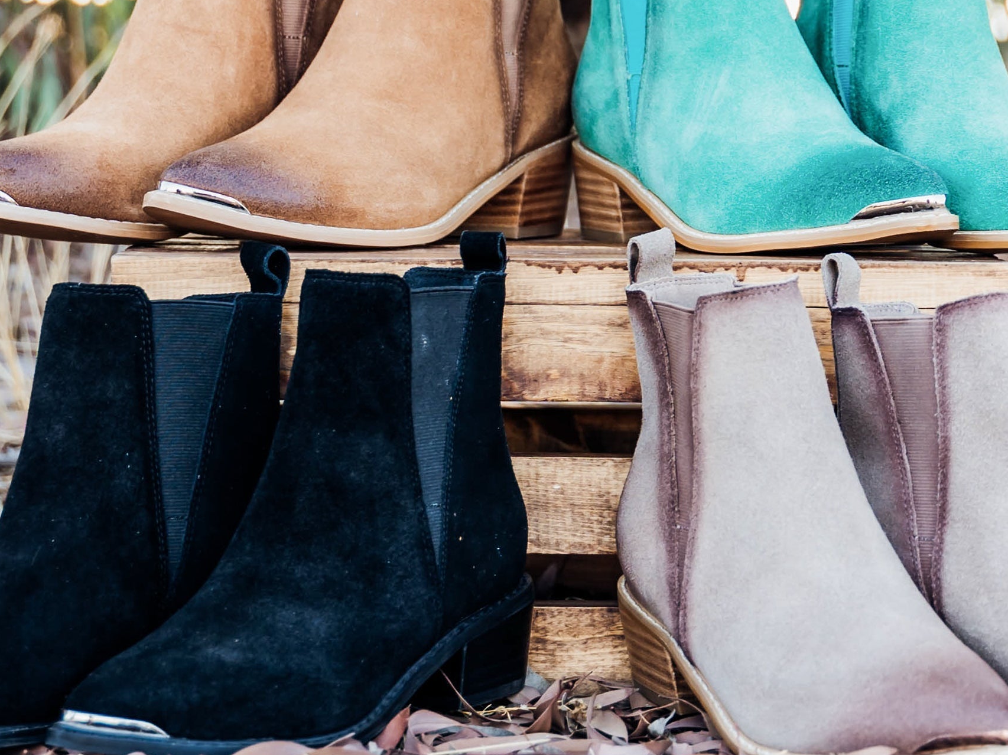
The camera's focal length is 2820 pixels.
Operator: What depth does the camera see the pair of taupe boots near [895, 545] at (cm)?
Robot: approx. 108.7 centimeters
Operator: At what distance from the camera does the wooden crate appear (cm)?
Robot: approx. 116.8 centimeters
Operator: In terms of depth, which comes first from the camera: the taupe suede ankle boot near [778, 551] or the pair of turquoise boots near [817, 79]?
Robot: the taupe suede ankle boot
Operator: How long is the wooden crate in actual size (cm)?
Robot: approx. 36.9 centimeters
